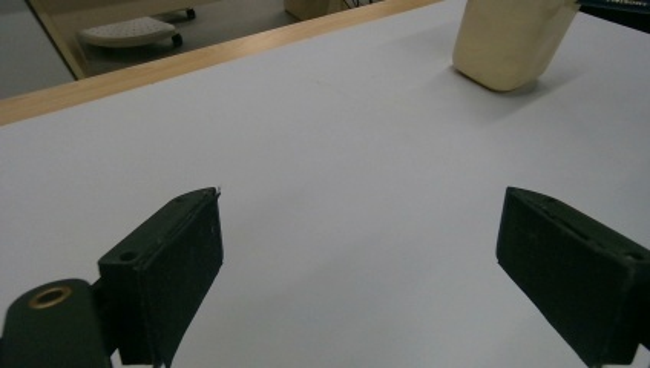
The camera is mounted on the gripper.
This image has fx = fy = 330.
Operator: Give me the depth of the point at (x=75, y=287).
Robot: 6.1 cm.
Operator: Is the cup at (x=509, y=42) less than 50 cm out from the lens?
Robot: Yep.
Operator: How far is the point at (x=206, y=29) from where the picture was taken?
Robot: 177.1 cm.
Operator: Camera distance of the point at (x=299, y=152)?
Robot: 28.5 cm.
Operator: I need to know which of the point at (x=89, y=32) and the point at (x=454, y=345) is farther from the camera.
Robot: The point at (x=89, y=32).
Operator: Let me know the depth of the point at (x=169, y=131).
Robot: 30.3 cm.
Operator: For this image, determine the depth of the point at (x=502, y=167).
Robot: 27.4 cm.
